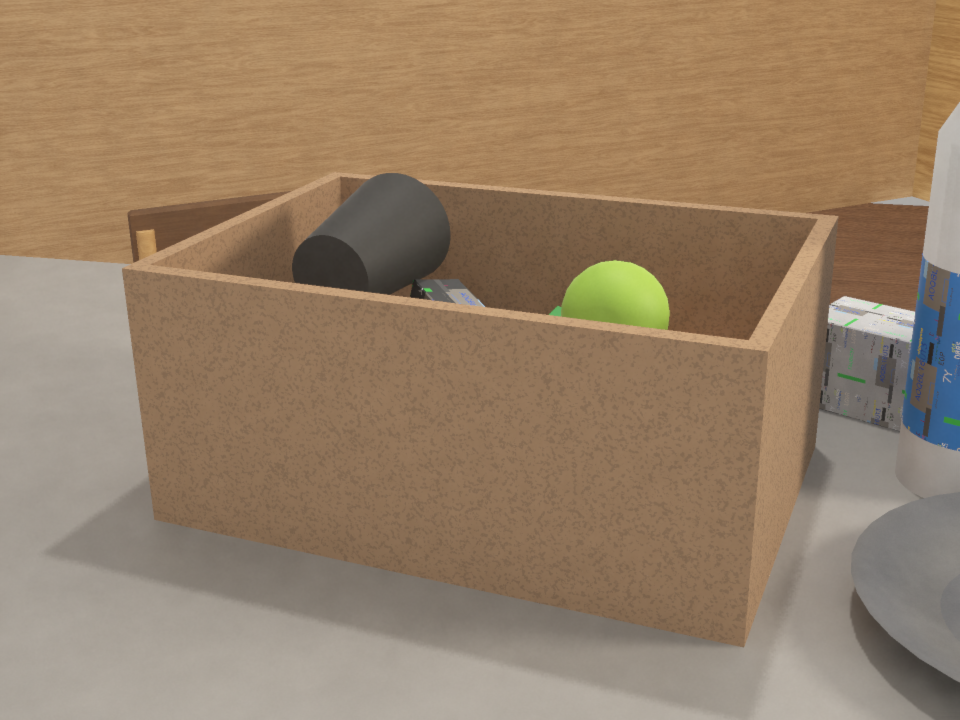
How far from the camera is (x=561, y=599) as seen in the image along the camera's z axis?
0.683 m

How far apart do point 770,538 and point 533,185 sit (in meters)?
3.785

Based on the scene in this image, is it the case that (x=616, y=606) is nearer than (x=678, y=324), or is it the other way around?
(x=616, y=606)

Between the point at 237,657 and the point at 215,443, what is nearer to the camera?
the point at 237,657

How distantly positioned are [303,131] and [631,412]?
3499 mm

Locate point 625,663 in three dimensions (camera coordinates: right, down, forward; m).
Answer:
(0.076, 0.159, 0.637)

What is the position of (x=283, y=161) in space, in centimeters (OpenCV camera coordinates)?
(-64.3, -65.0, 397.9)

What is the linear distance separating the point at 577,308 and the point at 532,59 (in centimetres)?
369.0

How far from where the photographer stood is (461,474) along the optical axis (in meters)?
0.679

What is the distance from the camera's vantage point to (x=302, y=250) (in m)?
0.764

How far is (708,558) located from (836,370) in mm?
325

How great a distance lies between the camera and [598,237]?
0.865 metres

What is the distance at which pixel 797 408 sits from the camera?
73.3 centimetres

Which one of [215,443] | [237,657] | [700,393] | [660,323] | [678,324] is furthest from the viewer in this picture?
[678,324]

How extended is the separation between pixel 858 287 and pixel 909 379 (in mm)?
3465

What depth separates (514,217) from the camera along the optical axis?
88.5 cm

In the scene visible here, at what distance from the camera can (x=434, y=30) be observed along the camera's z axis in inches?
159.36

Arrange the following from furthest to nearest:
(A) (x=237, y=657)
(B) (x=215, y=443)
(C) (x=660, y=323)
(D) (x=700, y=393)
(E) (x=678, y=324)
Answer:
(E) (x=678, y=324), (B) (x=215, y=443), (C) (x=660, y=323), (A) (x=237, y=657), (D) (x=700, y=393)

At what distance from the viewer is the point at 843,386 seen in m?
0.911

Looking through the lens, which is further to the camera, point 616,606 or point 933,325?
point 933,325

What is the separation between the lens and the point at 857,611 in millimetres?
678

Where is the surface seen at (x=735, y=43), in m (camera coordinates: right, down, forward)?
(0.960, -1.190, 4.569)

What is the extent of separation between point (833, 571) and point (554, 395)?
215 mm
